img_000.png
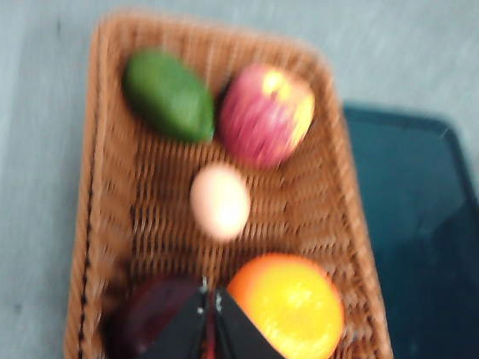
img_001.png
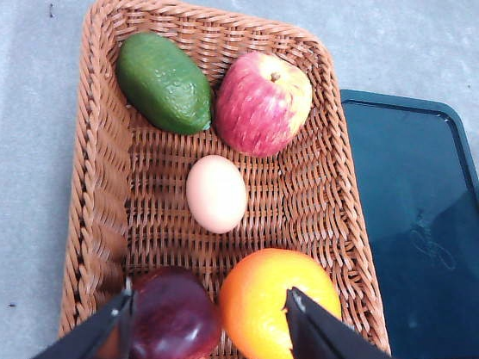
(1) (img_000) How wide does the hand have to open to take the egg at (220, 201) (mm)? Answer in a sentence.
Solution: My estimate is 44 mm.
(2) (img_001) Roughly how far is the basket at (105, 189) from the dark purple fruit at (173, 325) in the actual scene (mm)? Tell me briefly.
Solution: Somewhere around 99 mm.
